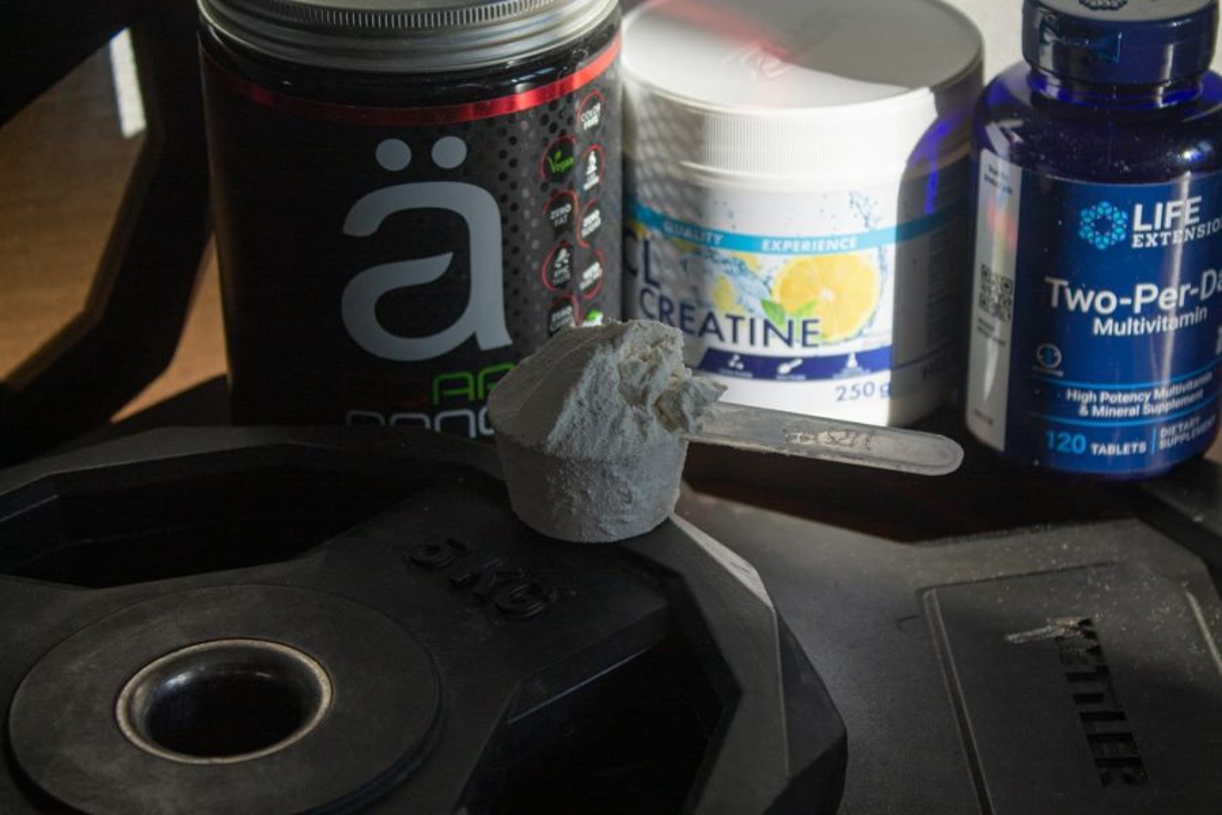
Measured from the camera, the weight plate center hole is sixty-four centimetres away.
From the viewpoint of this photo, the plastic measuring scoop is sixty-seven centimetres away.
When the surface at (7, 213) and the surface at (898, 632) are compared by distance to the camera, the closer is the surface at (898, 632).
